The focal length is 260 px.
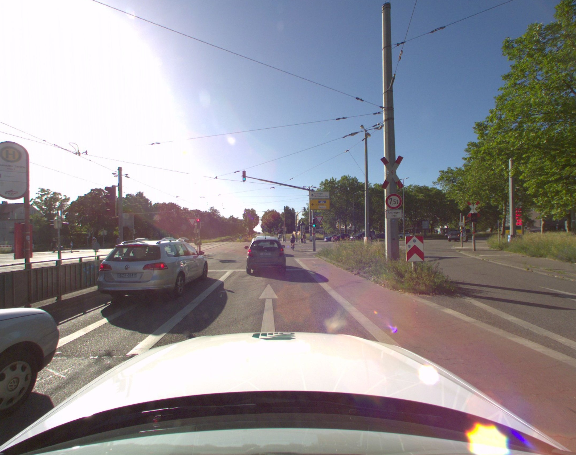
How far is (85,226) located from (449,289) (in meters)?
79.7

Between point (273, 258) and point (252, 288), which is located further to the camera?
point (273, 258)

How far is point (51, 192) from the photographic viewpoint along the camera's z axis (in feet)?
185

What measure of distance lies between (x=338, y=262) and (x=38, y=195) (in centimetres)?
6971

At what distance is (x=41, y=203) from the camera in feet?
187

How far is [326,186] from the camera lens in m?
72.4

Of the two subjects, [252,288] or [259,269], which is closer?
[252,288]

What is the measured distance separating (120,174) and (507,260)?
18.7 metres

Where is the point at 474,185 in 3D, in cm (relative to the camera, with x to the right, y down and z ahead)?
(2336, -520, 3445)

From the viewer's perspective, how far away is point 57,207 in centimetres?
5424

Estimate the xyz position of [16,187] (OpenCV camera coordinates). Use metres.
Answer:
(-5.75, -0.83, 5.10)

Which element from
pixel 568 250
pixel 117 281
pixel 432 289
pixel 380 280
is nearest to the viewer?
pixel 117 281

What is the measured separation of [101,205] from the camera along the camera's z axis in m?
56.0

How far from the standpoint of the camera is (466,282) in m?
8.67

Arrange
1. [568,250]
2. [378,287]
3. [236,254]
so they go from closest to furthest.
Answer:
1. [378,287]
2. [568,250]
3. [236,254]

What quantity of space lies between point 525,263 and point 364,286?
10107 millimetres

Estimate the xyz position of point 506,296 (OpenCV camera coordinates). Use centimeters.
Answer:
(541, 170, 679)

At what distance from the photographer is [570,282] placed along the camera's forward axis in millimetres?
8731

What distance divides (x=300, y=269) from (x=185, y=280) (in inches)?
234

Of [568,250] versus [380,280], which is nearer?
[380,280]

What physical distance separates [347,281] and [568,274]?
7996 millimetres

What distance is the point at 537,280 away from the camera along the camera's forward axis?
9.22m

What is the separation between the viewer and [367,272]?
981 cm
